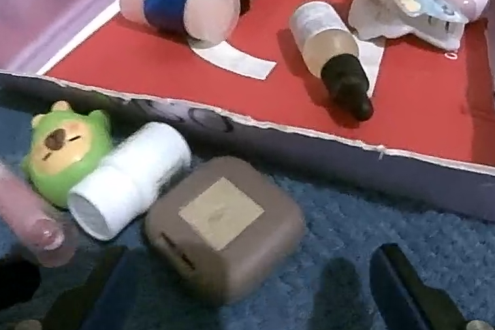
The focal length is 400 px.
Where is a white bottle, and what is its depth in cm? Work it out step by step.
Location: (128, 189)
Opposite edges: (107, 155), (152, 203)
Apparent span = sqrt((152 - 107)^2 + (203 - 155)^2) = 66 px
True span: about 2.4 cm
Distance = focal length * true span / apparent span = 400 * 2.4 / 66 = 14.5 cm
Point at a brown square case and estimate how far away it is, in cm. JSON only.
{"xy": [226, 229], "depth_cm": 13.4}
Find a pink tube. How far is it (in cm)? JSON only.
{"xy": [23, 212], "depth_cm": 14.5}
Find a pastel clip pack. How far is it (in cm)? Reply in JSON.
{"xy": [415, 6], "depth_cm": 20.0}
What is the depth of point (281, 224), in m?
0.135
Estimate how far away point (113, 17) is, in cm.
27.4
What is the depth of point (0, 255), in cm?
15.1
